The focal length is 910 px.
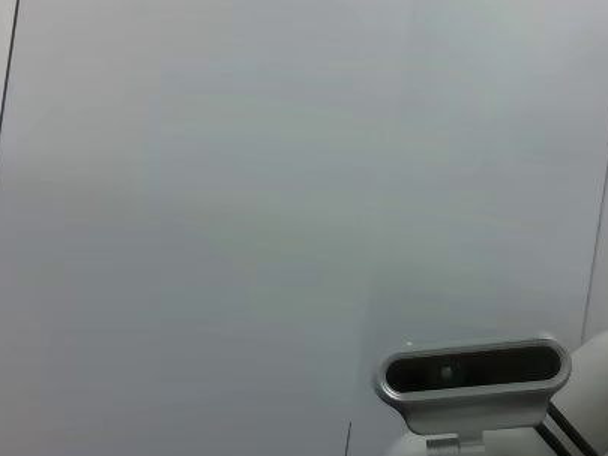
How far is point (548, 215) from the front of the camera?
0.943m

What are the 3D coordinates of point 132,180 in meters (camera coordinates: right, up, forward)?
(-0.171, 0.048, 0.909)

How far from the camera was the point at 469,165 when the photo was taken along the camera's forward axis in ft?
3.087

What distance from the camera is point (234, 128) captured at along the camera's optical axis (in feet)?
3.027

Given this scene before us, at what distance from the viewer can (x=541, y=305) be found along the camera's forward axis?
0.932m

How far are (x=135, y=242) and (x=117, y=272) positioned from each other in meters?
0.035

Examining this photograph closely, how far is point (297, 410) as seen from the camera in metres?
0.901

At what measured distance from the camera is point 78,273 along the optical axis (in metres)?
0.896

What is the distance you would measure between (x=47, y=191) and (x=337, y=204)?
0.290 meters

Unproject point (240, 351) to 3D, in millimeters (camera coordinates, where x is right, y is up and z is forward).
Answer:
(-63, -123, 902)

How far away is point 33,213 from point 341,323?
32.5cm

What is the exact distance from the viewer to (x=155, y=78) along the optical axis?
36.21 inches

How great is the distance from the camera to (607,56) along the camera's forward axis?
3.158ft

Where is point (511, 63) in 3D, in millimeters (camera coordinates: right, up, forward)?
(208, 166, 954)

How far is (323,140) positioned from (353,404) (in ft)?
0.876

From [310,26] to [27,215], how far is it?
341 millimetres

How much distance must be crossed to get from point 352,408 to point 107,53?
1.418ft

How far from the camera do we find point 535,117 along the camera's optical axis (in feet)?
3.120
